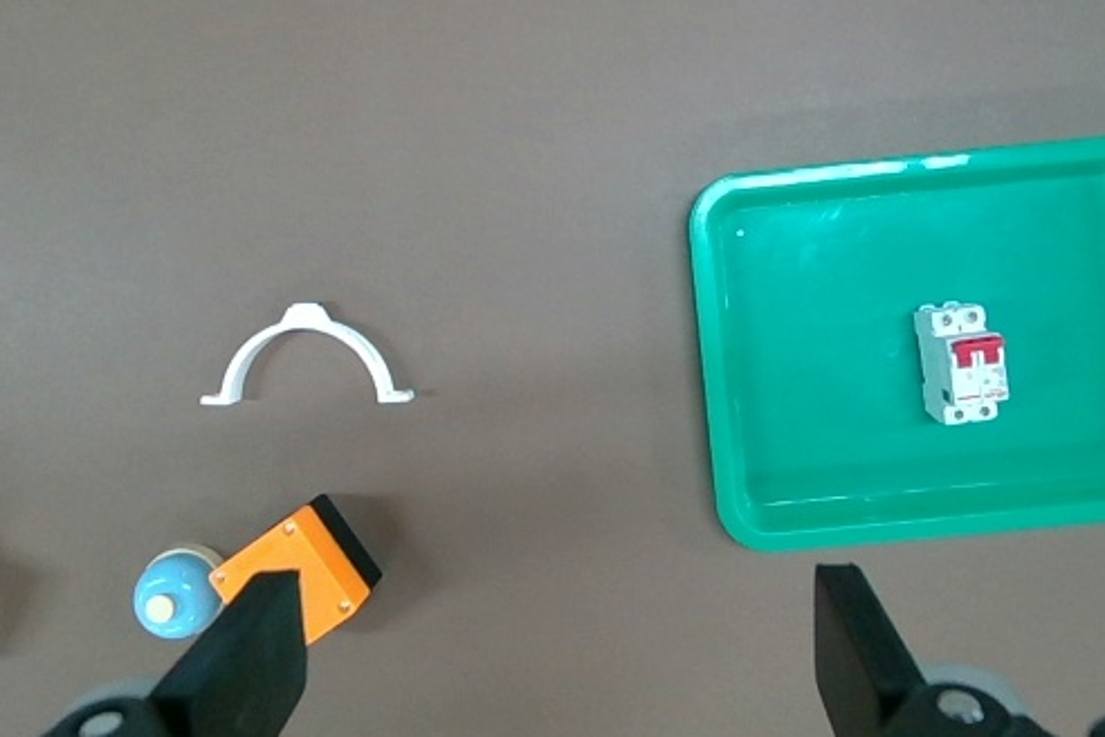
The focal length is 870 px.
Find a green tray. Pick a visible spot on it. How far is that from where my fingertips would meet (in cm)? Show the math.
Where the fingertips would meet: at (559, 583), depth ~ 16.4 cm
Green tray: at (818, 261), depth ~ 62.6 cm
Ahead = object depth - fingertip depth = 62.6 - 16.4 = 46.2 cm
Right of the fingertips ~ 15.6 cm
Down from the fingertips ~ -6.3 cm
Total distance = sqrt(ahead**2 + right**2 + down**2) = sqrt(46.2**2 + 15.6**2 + (-6.3)**2) = 49.2 cm
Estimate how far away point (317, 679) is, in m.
0.645
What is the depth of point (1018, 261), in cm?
62.0
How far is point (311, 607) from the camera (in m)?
0.578
